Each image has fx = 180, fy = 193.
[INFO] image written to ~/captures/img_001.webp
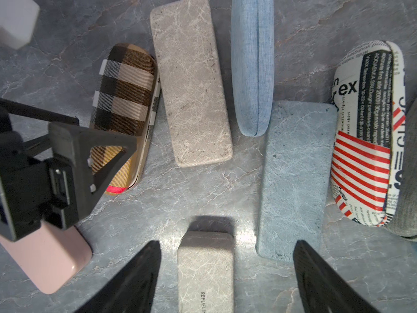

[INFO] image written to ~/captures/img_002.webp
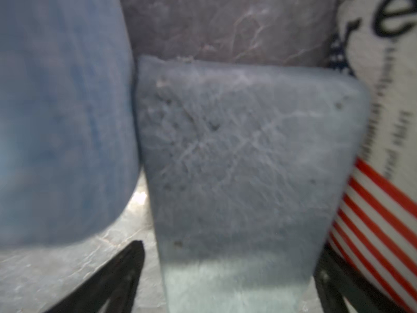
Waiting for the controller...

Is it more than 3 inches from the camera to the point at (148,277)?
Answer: yes
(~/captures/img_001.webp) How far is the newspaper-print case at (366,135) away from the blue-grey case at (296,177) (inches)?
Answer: 2.8 inches
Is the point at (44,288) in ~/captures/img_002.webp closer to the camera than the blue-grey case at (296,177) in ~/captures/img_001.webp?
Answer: yes
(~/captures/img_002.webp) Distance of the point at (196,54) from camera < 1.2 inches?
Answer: no
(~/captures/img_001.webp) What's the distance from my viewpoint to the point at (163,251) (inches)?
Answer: 10.0 inches
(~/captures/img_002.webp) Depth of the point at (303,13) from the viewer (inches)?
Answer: 2.5 inches
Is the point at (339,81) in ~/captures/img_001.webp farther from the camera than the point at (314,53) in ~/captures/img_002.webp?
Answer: yes
